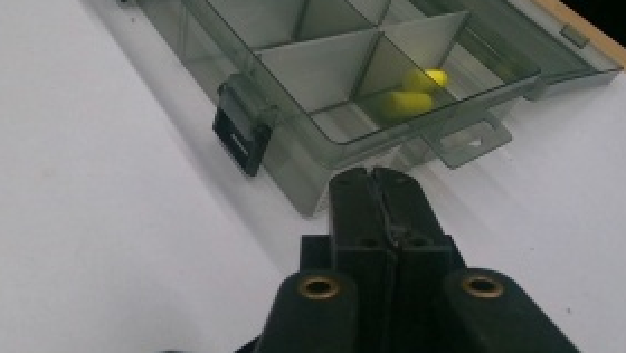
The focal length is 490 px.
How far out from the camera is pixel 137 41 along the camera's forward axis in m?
0.22

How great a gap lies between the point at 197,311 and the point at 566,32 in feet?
1.05

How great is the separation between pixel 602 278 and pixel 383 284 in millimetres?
170

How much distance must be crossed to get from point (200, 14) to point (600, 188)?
0.21m

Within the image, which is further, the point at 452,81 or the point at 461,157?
the point at 452,81

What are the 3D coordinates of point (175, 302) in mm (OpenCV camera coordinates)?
(-42, 38, 149)

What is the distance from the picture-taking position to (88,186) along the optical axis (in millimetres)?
167

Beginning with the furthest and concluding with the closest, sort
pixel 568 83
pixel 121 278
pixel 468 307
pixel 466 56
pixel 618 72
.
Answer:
pixel 618 72, pixel 568 83, pixel 466 56, pixel 121 278, pixel 468 307

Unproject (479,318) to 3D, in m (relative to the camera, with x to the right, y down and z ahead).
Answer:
(0.022, 0.019, 0.063)

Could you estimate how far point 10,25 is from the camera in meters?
0.21

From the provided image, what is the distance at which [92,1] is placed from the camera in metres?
0.23

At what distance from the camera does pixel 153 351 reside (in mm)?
138

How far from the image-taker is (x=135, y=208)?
0.17 m

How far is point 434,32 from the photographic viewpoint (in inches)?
9.13

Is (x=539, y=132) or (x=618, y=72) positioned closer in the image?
(x=539, y=132)

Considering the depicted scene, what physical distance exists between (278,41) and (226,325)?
0.15 metres

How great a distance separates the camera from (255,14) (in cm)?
22.4

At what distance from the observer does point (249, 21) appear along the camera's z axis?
224 mm

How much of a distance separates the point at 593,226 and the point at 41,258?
22.6 centimetres

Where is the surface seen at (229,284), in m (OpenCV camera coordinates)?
(-0.027, 0.035, 0.157)

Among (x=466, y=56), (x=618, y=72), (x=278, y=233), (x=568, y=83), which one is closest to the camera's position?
(x=278, y=233)

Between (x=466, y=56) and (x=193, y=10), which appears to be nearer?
(x=193, y=10)

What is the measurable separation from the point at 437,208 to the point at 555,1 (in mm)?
349
